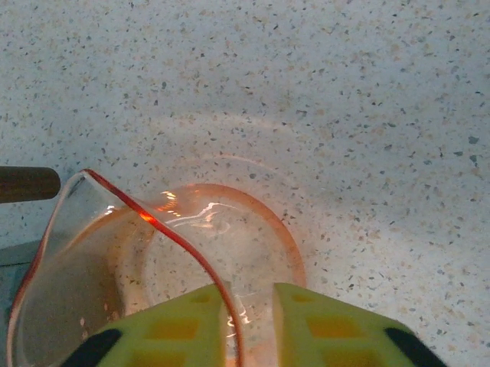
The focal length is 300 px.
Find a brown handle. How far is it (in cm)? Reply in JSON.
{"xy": [23, 183], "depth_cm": 15.8}
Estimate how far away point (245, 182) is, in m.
0.17
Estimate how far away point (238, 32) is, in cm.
17.5
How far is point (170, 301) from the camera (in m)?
0.08
